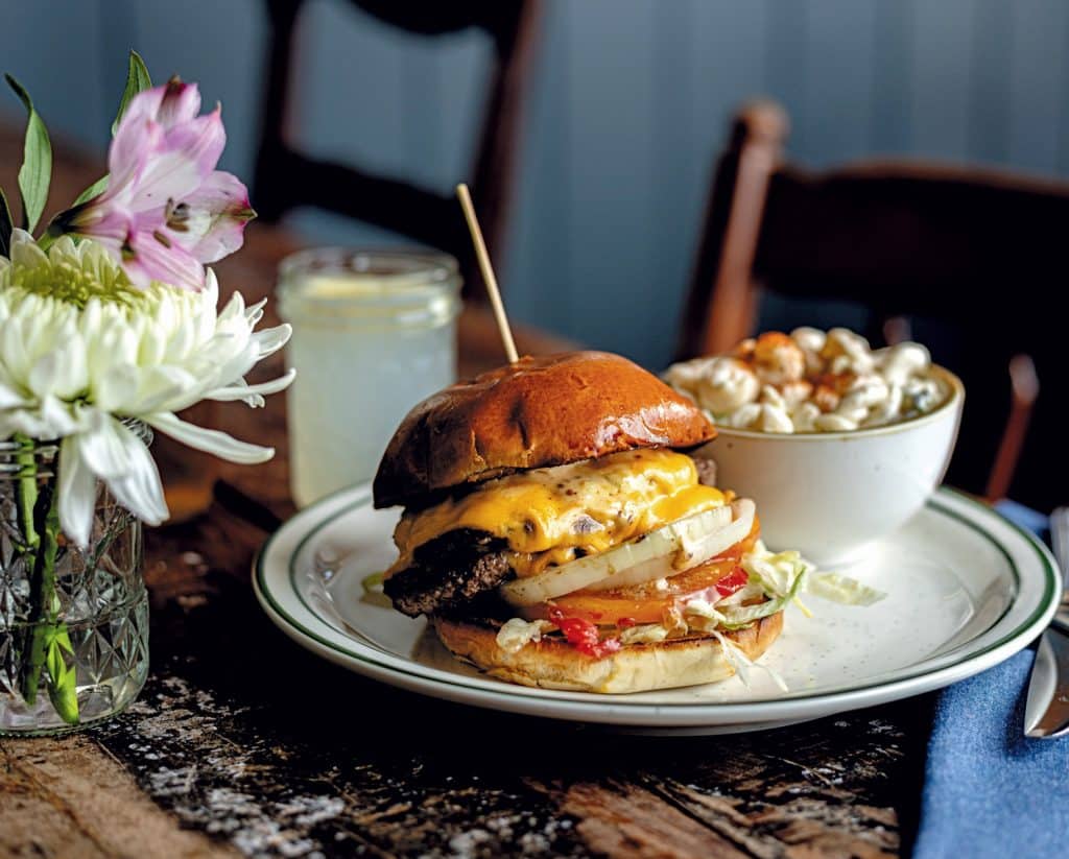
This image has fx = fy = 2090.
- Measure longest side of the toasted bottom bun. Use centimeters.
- 10.2cm
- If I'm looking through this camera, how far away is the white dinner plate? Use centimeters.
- 68.4cm
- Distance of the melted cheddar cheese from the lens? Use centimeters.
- 66.3cm
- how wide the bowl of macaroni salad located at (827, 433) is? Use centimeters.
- 10.7cm
